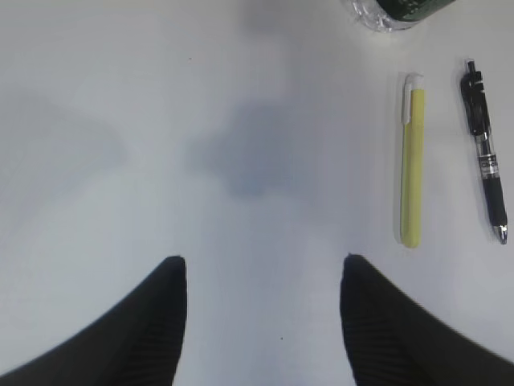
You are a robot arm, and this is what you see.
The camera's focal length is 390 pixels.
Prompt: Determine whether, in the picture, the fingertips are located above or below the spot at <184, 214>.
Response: below

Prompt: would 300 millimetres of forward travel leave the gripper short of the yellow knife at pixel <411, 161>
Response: no

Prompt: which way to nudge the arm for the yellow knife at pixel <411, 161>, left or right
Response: right

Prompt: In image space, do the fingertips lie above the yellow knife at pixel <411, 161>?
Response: no

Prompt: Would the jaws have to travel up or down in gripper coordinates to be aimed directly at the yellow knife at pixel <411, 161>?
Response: down

